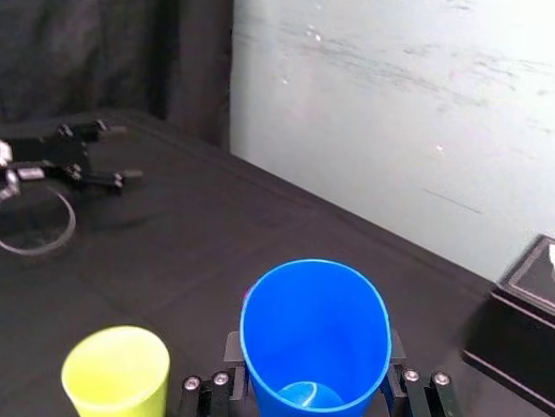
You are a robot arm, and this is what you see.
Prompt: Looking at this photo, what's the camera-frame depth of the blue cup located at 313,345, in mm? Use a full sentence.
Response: Along the camera's viewing axis, the blue cup located at 313,345 is 193 mm out.

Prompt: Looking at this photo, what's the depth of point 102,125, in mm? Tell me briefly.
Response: Along the camera's viewing axis, point 102,125 is 519 mm out.

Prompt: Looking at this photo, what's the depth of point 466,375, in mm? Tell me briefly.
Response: Along the camera's viewing axis, point 466,375 is 380 mm out.

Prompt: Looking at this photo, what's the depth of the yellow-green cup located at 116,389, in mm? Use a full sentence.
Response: Along the camera's viewing axis, the yellow-green cup located at 116,389 is 301 mm out.

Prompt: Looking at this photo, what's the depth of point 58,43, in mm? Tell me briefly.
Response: Along the camera's viewing axis, point 58,43 is 799 mm out.

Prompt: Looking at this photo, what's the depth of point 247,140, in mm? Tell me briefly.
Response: Along the camera's viewing axis, point 247,140 is 1154 mm out.

